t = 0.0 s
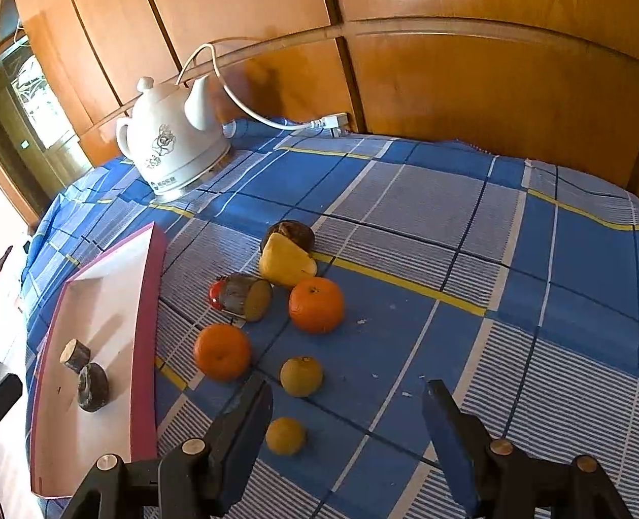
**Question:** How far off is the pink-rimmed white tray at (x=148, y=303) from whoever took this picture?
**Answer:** Approximately 26.3 centimeters.

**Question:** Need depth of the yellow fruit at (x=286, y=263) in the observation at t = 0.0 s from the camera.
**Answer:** Approximately 23.3 centimeters.

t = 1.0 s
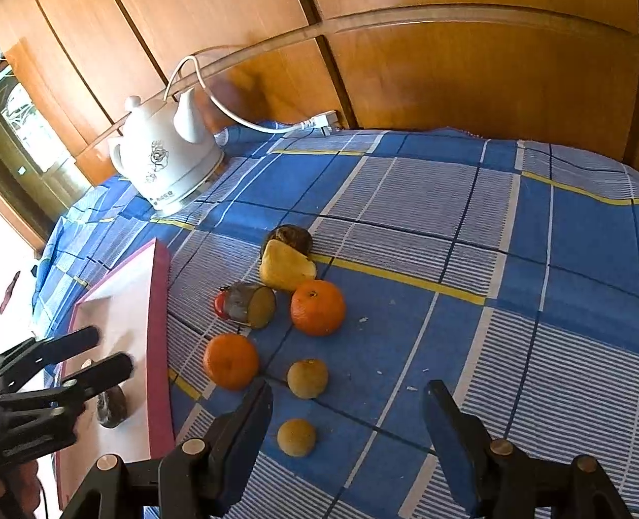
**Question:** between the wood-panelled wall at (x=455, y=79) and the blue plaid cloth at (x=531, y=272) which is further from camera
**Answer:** The wood-panelled wall.

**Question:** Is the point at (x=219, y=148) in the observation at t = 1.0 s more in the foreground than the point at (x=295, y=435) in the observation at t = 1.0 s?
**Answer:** No.

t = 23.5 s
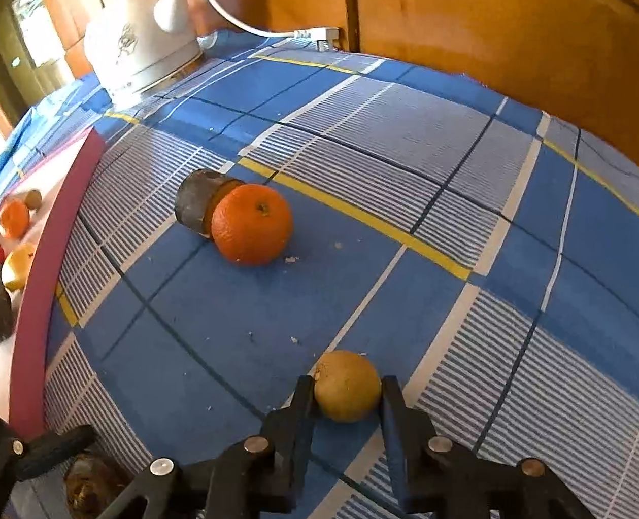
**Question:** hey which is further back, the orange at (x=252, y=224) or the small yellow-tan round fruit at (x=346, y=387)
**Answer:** The orange.

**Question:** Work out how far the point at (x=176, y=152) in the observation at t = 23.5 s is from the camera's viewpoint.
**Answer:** Approximately 22.5 centimeters.

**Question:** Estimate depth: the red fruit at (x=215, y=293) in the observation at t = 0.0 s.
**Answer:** Approximately 24.3 centimeters.

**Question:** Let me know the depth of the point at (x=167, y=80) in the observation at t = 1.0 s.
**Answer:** Approximately 52.0 centimeters.

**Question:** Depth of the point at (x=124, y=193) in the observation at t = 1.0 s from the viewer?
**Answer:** Approximately 69.3 centimeters.

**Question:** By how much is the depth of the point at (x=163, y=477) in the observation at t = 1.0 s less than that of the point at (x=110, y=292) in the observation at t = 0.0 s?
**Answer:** 27.2 centimeters.

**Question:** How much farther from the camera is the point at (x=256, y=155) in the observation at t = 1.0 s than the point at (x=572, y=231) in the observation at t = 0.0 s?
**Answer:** 25.4 centimeters.

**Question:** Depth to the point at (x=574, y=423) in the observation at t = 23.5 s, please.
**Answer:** Approximately 9.1 centimeters.

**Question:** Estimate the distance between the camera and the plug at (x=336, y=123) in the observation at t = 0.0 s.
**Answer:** Approximately 41.5 centimeters.

